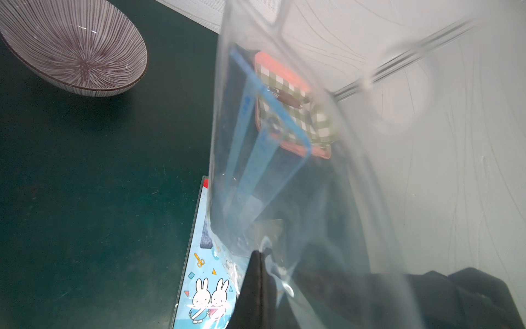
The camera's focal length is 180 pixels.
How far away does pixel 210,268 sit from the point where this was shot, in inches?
Looks like 10.2 in.
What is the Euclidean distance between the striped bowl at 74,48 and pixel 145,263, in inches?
That's roughly 9.8 in.
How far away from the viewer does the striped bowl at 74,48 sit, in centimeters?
That's 21.1 cm.
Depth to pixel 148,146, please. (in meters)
Roughly 0.254 m.
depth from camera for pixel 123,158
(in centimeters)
About 23.2 cm.
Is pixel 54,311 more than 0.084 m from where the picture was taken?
Yes
